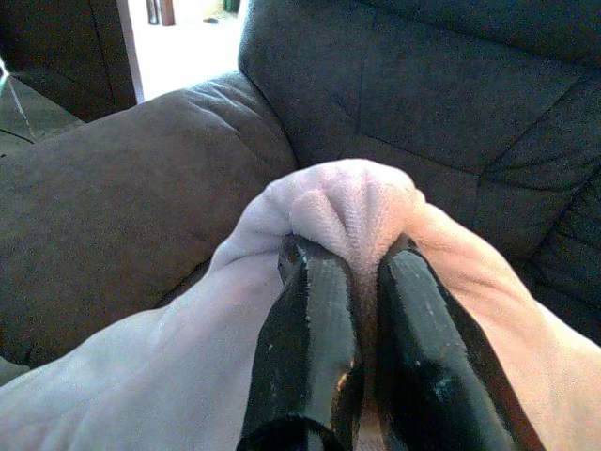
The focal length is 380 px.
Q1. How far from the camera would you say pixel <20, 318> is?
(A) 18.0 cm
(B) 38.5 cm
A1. B

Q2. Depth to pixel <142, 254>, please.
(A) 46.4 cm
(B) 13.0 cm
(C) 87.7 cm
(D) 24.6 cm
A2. A

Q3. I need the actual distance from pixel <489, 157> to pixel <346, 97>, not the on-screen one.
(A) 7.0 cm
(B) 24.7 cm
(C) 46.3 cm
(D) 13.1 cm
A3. B

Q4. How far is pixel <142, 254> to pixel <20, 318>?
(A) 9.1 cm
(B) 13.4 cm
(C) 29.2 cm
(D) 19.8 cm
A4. B

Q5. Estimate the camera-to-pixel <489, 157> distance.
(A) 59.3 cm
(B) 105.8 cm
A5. A

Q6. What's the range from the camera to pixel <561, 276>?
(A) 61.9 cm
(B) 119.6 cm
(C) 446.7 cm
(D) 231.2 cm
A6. A

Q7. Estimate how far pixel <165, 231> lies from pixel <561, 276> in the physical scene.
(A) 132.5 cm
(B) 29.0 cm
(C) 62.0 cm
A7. C

